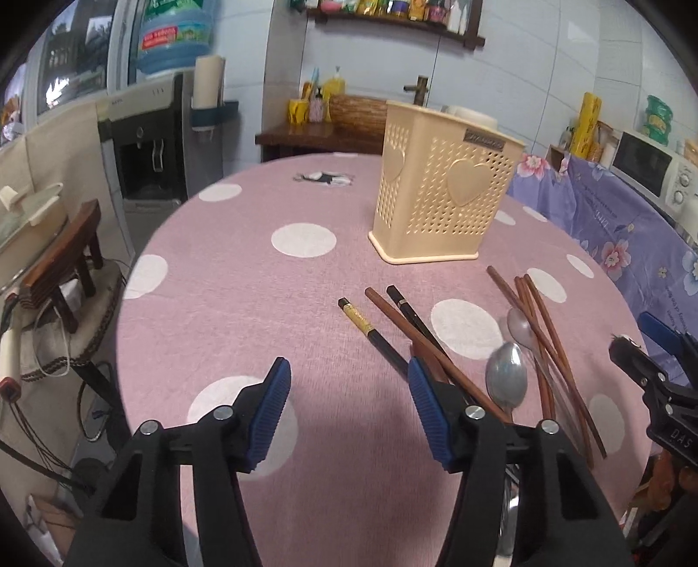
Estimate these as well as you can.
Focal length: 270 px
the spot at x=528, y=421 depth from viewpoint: 15 cm
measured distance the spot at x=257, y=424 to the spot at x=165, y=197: 91 cm
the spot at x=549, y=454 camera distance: 5 cm
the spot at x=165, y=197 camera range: 68 cm
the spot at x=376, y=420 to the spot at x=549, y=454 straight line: 11 cm
